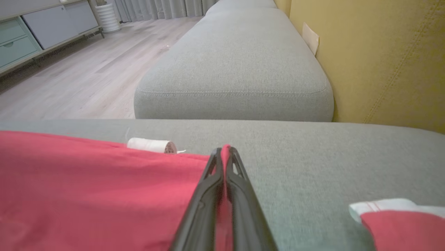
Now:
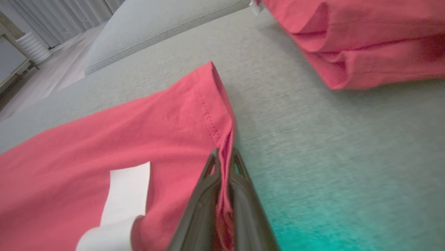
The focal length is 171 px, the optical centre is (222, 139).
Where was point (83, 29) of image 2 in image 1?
[156, 17]
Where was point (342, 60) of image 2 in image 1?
out of view
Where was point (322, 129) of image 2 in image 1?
out of view
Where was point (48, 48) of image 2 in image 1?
[120, 21]
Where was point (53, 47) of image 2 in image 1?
[124, 22]
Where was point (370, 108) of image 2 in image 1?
out of view
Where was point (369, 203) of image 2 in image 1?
out of view
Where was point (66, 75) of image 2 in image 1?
[124, 55]
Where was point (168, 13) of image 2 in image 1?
[238, 73]
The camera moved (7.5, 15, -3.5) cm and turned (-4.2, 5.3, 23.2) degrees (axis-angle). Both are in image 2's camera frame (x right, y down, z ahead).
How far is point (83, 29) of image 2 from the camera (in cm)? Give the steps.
Same point in image 1: (156, 17)
Lens distortion: too large to triangulate
Depth ≈ 286.3 cm
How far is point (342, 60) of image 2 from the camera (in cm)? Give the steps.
Same point in image 1: out of view, so can't triangulate
Depth ≈ 9.7 cm
